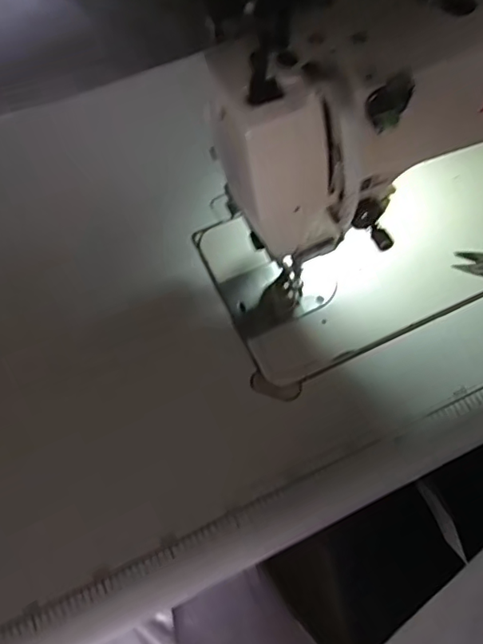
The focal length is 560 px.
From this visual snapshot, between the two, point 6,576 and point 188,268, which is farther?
point 188,268

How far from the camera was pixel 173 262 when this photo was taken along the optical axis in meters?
0.525

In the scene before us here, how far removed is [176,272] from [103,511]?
0.217 m

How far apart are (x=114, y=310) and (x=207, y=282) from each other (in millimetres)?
86

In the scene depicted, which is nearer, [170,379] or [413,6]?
[413,6]

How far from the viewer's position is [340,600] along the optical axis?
59.8cm

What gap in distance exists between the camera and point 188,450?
1.656 feet

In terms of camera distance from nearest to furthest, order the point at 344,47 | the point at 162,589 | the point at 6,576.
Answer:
the point at 344,47 < the point at 6,576 < the point at 162,589

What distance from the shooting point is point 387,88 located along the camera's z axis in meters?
0.302

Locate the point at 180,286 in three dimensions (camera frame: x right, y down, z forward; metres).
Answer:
(-0.053, -0.031, 0.517)

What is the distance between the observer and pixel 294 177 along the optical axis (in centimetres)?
33.2

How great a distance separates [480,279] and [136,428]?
0.339 meters

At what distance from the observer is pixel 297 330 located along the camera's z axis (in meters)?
0.468

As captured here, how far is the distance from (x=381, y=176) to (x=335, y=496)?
278 millimetres

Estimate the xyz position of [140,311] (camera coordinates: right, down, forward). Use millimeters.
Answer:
(-89, -7, 517)

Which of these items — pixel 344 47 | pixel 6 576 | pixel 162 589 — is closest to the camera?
pixel 344 47

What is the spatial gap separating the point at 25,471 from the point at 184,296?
0.640ft

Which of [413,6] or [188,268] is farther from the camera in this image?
[188,268]

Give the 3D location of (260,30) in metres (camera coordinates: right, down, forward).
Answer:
(0.012, -0.153, 0.308)

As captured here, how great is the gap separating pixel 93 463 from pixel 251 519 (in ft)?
0.476

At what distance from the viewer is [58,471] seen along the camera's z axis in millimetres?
479

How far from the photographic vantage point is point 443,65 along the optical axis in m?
0.338

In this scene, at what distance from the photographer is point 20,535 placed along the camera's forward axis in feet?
1.466
